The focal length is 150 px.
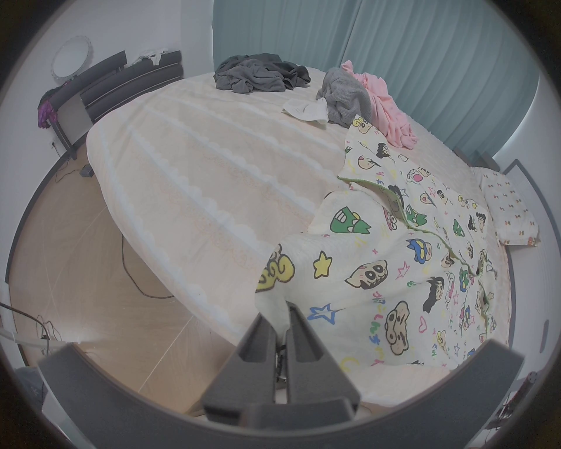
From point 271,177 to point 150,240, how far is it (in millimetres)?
168

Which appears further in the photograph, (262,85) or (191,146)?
(262,85)

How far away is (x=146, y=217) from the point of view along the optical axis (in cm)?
14.7

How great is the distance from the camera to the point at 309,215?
0.18 meters

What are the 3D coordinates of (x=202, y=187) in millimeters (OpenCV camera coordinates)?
(-96, -46, 173)

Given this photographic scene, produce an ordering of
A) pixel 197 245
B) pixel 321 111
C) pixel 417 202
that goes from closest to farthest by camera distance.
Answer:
pixel 197 245
pixel 417 202
pixel 321 111

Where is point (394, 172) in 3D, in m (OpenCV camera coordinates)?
(0.225, -0.102, 0.244)

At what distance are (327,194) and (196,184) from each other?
170 millimetres

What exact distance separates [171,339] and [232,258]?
1.833ft

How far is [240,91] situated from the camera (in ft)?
1.10

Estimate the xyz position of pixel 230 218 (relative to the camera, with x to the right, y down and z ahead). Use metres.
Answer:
(-0.052, -0.007, 0.159)

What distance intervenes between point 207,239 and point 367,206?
192 millimetres

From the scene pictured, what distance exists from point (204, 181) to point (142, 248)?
11.3 centimetres

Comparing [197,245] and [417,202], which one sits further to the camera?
[417,202]

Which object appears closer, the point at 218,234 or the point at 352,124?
the point at 218,234

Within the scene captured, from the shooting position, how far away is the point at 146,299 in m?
0.43

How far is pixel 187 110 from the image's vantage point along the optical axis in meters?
0.27

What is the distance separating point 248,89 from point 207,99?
0.12 metres

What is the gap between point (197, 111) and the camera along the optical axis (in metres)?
0.27

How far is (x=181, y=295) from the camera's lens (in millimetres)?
133

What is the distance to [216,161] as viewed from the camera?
0.646ft

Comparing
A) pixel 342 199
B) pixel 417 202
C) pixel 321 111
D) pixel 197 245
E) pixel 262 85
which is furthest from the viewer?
pixel 262 85

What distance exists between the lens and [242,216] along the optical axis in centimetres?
16.3
